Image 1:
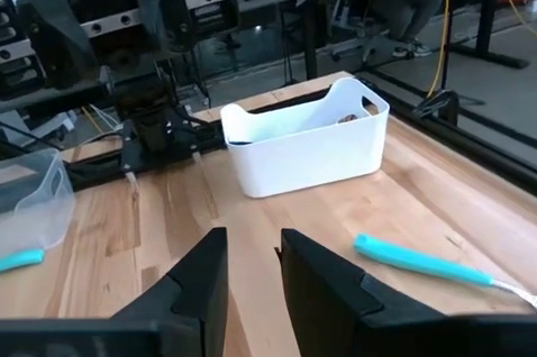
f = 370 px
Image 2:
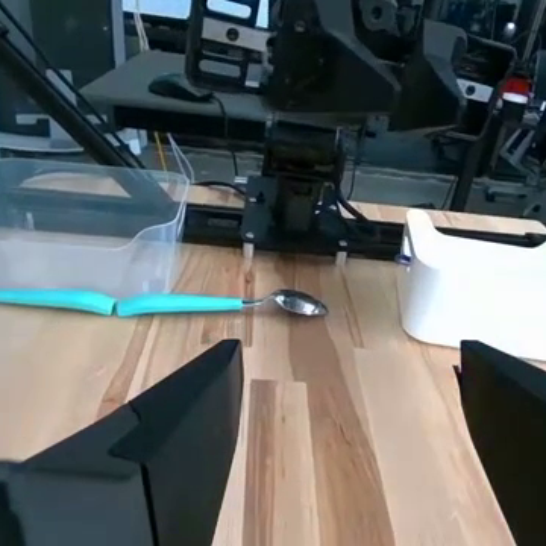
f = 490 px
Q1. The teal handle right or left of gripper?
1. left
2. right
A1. 1

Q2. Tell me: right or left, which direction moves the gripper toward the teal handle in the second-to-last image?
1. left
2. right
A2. 2

